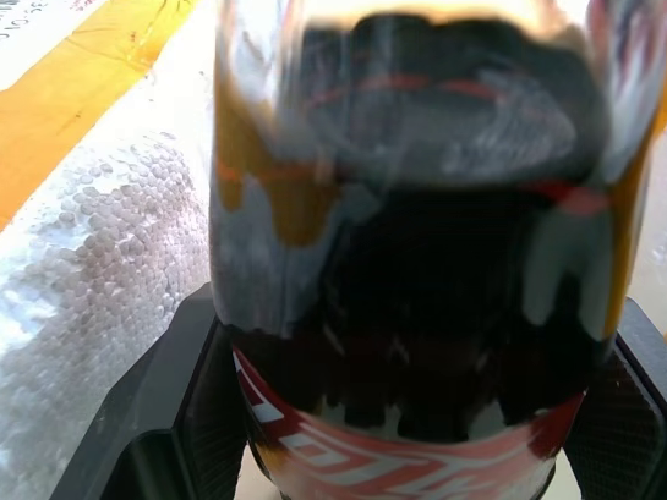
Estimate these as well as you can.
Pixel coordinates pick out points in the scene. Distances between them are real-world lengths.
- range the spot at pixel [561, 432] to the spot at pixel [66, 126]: 0.112 m
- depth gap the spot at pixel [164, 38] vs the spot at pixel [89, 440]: 0.062 m
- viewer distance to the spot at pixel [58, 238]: 0.089 m
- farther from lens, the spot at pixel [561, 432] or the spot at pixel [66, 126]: The spot at pixel [66, 126]
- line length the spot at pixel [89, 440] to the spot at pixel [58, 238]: 0.041 m
